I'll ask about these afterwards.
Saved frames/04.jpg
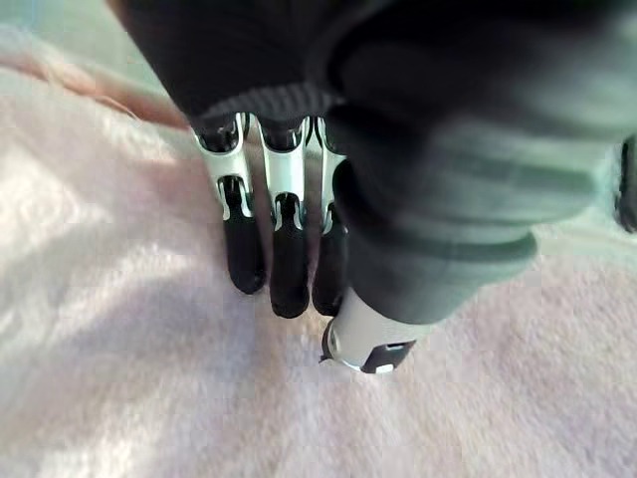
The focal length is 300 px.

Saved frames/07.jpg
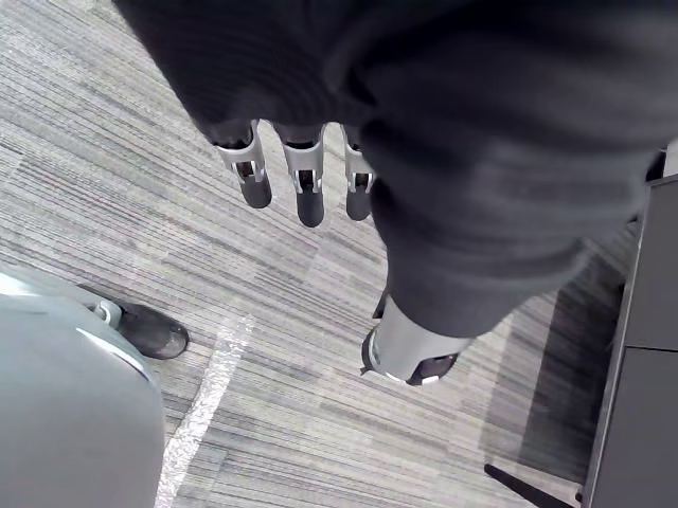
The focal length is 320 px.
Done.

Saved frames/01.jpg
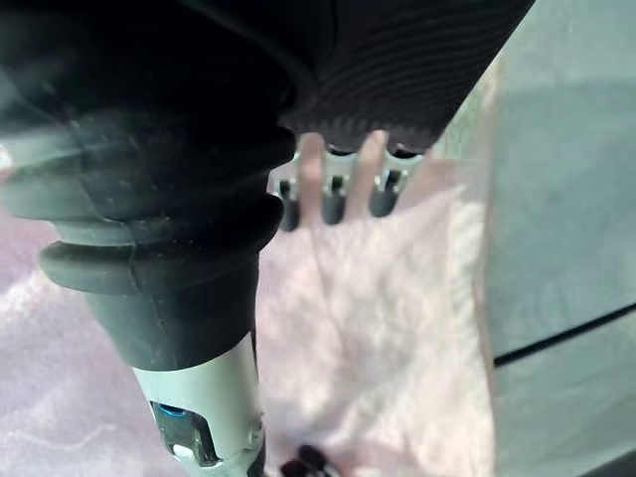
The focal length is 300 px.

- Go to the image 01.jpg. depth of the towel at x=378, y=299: 11 inches
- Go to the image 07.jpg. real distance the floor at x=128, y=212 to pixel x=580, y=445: 51 inches
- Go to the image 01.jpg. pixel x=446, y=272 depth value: 11 inches
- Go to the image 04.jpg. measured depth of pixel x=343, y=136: 3 inches
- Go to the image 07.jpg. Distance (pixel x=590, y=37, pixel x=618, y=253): 51 inches
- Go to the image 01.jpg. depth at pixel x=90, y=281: 2 inches
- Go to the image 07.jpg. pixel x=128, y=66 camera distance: 21 inches
